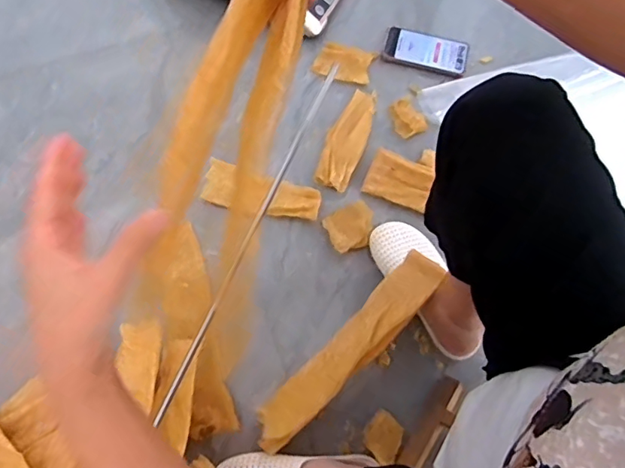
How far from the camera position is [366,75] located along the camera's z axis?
0.926 metres

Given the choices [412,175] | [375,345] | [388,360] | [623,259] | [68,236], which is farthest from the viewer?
[412,175]

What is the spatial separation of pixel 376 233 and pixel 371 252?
0.032 meters

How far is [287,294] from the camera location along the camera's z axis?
82.2 centimetres

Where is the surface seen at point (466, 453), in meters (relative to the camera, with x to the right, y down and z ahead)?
(0.136, 0.195, 0.448)

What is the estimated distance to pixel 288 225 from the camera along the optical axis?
33.69 inches

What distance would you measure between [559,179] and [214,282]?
0.529 meters

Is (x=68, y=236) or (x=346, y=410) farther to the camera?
(x=346, y=410)

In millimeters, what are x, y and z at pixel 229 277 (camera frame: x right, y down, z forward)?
(-136, 71, 811)

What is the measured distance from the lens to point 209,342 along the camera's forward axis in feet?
2.508

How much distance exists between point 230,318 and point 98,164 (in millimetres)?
350

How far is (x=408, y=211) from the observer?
2.825 ft

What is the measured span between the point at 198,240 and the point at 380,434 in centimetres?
41.1

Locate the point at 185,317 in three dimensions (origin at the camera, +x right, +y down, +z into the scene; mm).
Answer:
(-198, 130, 773)

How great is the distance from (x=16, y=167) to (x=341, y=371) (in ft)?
2.036

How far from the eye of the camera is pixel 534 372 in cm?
45.9

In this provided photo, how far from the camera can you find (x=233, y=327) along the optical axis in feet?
2.589

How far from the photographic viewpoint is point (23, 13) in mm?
921

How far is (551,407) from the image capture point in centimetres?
33.0

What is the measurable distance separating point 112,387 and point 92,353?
26 millimetres

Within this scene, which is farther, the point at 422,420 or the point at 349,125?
the point at 349,125

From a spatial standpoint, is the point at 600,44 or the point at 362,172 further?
the point at 362,172

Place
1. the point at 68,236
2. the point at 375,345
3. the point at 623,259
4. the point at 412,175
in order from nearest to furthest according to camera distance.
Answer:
the point at 68,236, the point at 623,259, the point at 375,345, the point at 412,175
